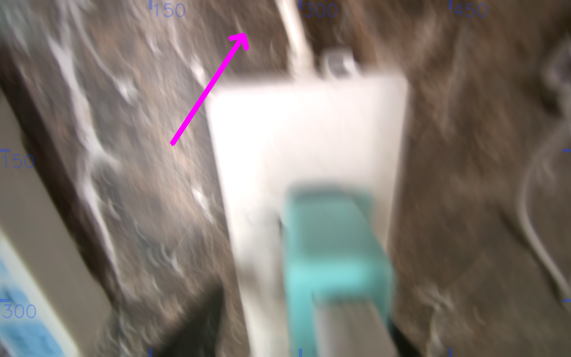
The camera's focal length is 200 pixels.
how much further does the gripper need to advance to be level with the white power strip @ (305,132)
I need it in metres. 0.013 m
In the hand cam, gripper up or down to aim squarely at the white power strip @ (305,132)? up
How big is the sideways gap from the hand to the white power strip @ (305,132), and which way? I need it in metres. 0.009 m right
